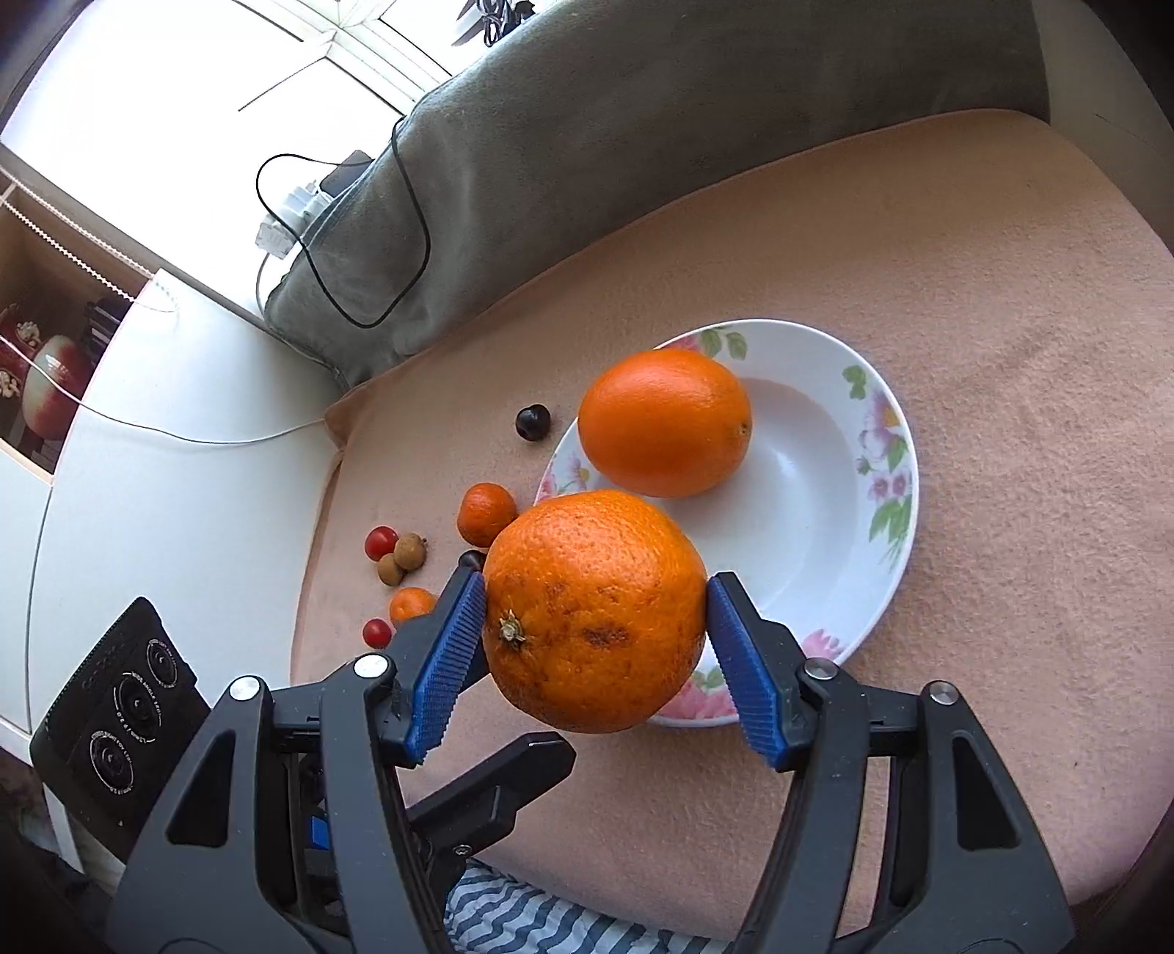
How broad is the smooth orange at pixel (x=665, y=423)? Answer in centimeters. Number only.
7.4

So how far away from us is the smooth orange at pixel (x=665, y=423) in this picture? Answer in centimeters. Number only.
17.0

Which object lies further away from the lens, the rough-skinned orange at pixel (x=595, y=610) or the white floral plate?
white floral plate

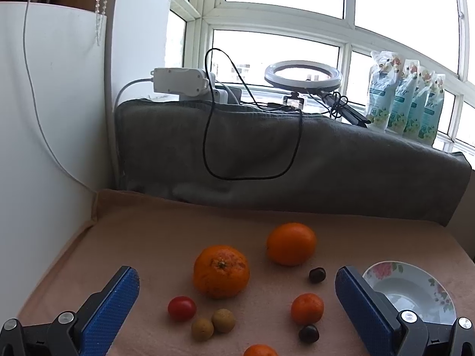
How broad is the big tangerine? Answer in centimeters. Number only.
7.1

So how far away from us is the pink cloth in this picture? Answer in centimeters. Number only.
37.4

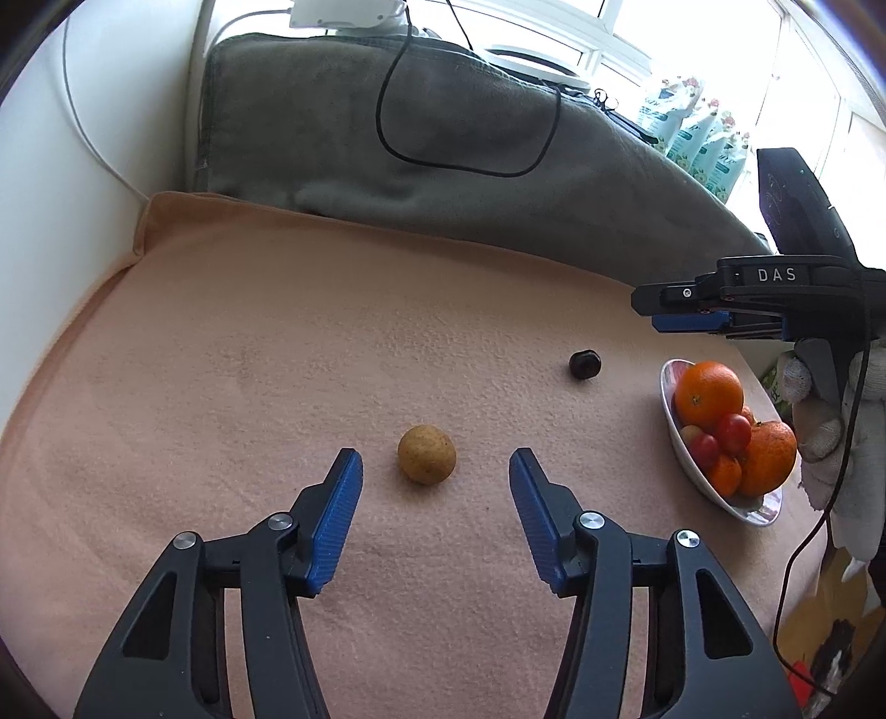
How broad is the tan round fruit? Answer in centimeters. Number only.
2.8

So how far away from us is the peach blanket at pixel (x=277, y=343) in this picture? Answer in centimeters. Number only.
19.4

